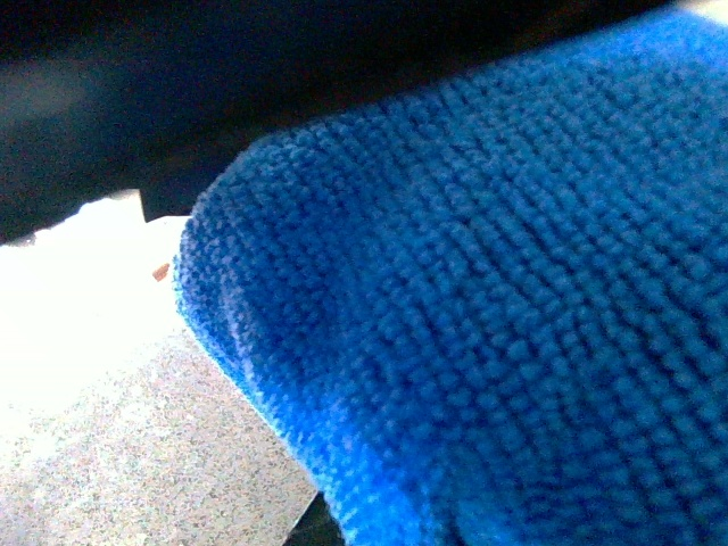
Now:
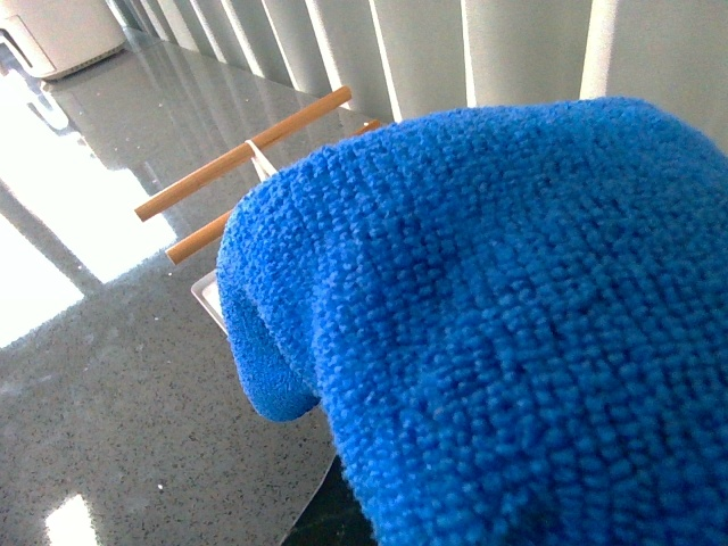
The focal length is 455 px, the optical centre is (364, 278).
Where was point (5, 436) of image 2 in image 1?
[35, 500]
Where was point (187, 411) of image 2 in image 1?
[207, 467]
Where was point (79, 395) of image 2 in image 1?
[104, 455]
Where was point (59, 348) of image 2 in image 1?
[86, 408]
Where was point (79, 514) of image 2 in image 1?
out of view
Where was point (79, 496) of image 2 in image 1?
out of view
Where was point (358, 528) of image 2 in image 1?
on the gripper
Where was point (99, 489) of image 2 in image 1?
out of view
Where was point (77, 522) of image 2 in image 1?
out of view
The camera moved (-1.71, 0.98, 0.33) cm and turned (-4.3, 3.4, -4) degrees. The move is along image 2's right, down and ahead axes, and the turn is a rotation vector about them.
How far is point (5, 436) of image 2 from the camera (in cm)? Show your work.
In image 1: (35, 500)
Lens distortion: small
Corrected for the turn = (35, 500) rotated by (4.3, -3.4, 4) degrees = (-10, 444)
Disparity in x = -10 - 5 = -15 px
Pixels from centre = -10 - 364 = -374 px
Depth = (focal length * move right - pixels from centre * move ahead) / disparity = (455 * (-1.71) - (-374) * 0.33) / (-15) = (-778.05 - (-123.42)) / (-15) = -654.63 / (-15) = 43.6 cm
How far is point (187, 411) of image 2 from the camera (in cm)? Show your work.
In image 1: (207, 467)
Lens distortion: small
Corrected for the turn = (207, 467) rotated by (4.3, -3.4, 4) degrees = (169, 420)
Disparity in x = 169 - 187 = -18 px
Pixels from centre = 169 - 364 = -195 px
Depth = (focal length * move right - pixels from centre * move ahead) / disparity = (455 * (-1.71) - (-195) * 0.33) / (-18) = (-778.05 - (-64.35)) / (-18) = -713.7 / (-18) = 39.7 cm
